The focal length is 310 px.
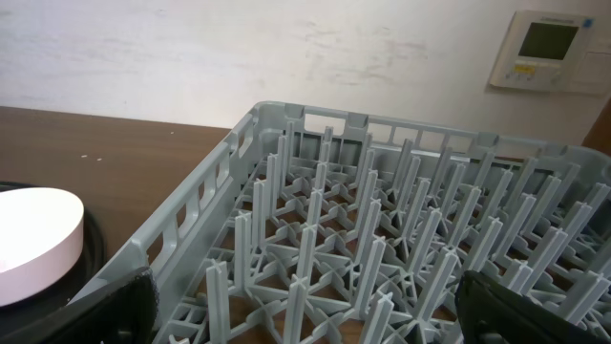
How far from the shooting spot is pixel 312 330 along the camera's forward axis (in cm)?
26.2

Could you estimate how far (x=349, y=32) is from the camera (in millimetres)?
531

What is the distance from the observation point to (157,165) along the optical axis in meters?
0.474

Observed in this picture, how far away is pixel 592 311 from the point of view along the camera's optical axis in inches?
11.79

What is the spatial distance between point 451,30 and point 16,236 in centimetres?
65.5

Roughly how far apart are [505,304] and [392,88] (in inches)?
21.56

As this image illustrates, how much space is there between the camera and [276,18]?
523mm

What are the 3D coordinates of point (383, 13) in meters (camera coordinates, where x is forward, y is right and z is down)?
(0.516, 0.135, -0.263)

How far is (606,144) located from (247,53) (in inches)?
27.05

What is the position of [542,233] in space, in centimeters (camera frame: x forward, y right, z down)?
(40.6, 31.8, 8.3)

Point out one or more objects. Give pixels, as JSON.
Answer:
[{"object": "bowl", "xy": [34, 243]}]

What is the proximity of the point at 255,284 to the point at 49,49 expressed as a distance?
592 millimetres

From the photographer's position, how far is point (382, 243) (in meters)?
0.228

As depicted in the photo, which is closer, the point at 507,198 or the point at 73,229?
the point at 73,229

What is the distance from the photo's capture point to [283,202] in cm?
39.8

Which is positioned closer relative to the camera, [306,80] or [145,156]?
[145,156]

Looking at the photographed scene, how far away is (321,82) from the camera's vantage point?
1.880 feet

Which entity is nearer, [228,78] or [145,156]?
[145,156]
